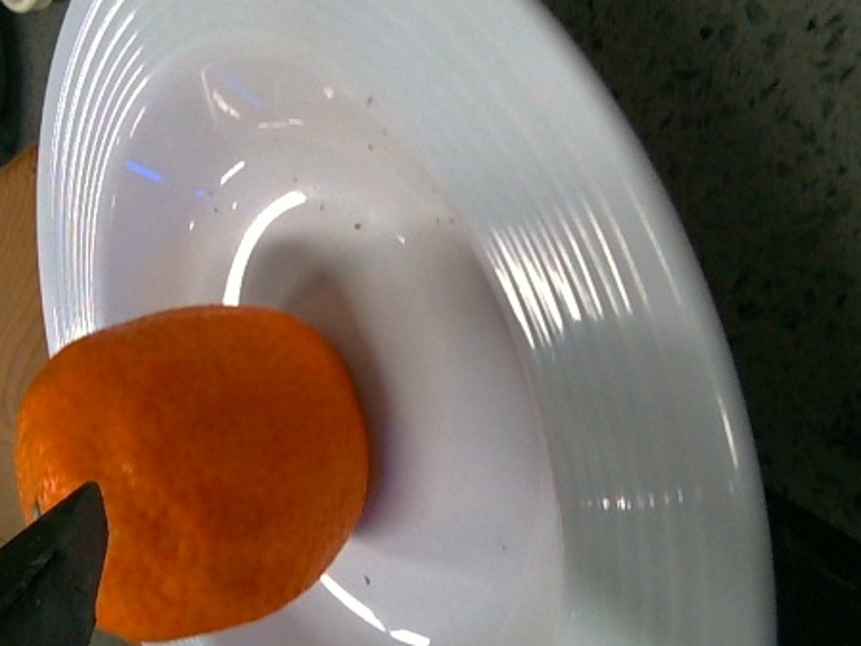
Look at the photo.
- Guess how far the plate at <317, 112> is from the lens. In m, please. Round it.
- 0.14 m
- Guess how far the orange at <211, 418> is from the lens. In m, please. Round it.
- 0.14 m
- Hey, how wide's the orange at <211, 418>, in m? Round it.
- 0.07 m
